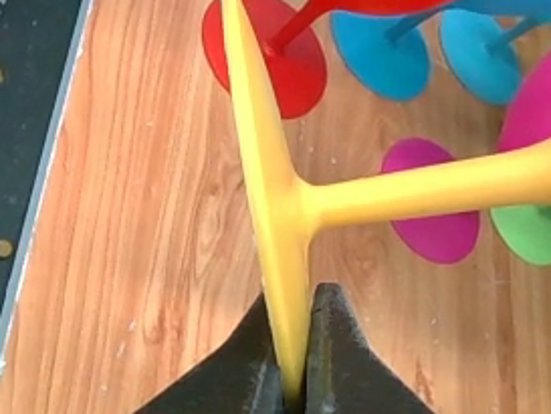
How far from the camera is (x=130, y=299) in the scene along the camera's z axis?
325 mm

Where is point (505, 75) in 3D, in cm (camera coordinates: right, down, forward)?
(15.6, -8.9, 51.9)

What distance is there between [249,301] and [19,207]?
0.346 ft

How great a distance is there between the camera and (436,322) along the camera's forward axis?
0.41 meters

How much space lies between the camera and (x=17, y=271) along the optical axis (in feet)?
1.01

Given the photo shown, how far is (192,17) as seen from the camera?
0.39 metres

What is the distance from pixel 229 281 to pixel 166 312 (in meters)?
0.03

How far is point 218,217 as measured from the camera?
1.185ft

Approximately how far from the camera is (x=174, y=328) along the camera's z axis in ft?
1.08

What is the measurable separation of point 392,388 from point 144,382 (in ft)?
0.78

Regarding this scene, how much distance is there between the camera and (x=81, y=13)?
361 millimetres

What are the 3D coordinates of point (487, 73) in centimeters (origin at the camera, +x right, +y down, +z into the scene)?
(14.0, -8.8, 50.8)

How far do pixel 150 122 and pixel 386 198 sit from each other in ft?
0.80

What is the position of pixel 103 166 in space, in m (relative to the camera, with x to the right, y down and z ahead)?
(-0.072, -0.017, 0.338)

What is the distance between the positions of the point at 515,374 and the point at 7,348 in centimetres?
27.4

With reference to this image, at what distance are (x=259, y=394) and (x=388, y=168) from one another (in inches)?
13.67

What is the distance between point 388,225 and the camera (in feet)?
1.37

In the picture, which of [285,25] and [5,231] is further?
[285,25]

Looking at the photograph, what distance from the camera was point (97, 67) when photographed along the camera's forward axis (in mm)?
353

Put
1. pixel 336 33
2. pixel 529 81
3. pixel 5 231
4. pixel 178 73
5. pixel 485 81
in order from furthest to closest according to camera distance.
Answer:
pixel 485 81 → pixel 336 33 → pixel 178 73 → pixel 529 81 → pixel 5 231

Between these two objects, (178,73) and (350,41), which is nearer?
(178,73)

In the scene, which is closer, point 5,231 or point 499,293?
point 5,231

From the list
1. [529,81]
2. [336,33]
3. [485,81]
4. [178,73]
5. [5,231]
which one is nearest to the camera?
[5,231]
